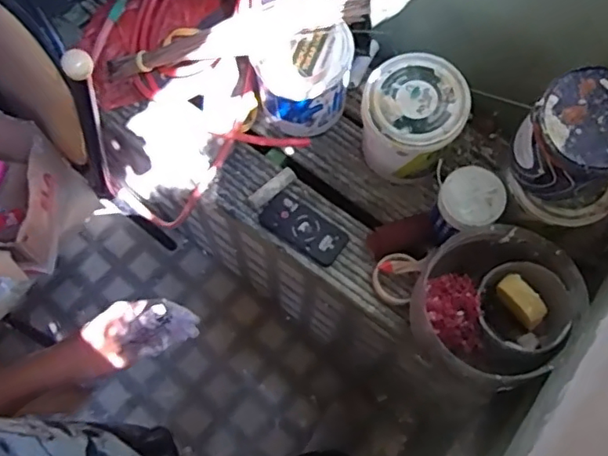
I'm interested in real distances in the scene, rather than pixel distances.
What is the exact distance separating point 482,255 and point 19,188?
877 mm

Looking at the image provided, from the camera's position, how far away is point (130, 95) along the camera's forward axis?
1.205 metres

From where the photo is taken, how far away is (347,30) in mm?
1004

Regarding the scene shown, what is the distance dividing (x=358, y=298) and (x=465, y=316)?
222 millimetres

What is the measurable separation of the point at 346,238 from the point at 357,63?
0.357 meters

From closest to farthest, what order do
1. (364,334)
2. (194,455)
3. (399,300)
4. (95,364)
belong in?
(95,364) → (399,300) → (364,334) → (194,455)

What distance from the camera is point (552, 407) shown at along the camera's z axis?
77.9 cm

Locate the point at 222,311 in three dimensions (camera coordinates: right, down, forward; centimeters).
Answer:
(-22.6, 23.0, 160.4)

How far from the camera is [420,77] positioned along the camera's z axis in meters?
1.006

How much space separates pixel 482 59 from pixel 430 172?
0.227 meters

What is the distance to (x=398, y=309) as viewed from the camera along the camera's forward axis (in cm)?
106.9

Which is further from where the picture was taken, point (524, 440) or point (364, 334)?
point (364, 334)

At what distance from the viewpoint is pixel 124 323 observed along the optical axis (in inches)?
24.07

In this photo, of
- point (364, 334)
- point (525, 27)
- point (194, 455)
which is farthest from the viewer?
point (194, 455)

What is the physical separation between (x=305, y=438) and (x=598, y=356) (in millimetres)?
857

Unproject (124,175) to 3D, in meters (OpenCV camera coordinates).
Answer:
(-0.446, -0.132, 1.447)

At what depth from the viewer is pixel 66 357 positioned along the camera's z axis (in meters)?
0.583

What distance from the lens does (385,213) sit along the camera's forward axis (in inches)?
46.16

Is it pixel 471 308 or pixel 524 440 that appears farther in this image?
pixel 471 308

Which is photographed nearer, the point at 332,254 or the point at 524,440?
the point at 524,440

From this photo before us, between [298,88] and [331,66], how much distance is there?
68 millimetres

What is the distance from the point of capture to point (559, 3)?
87.7 centimetres

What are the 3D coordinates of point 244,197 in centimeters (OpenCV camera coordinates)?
(-11.6, -6.1, 113.6)
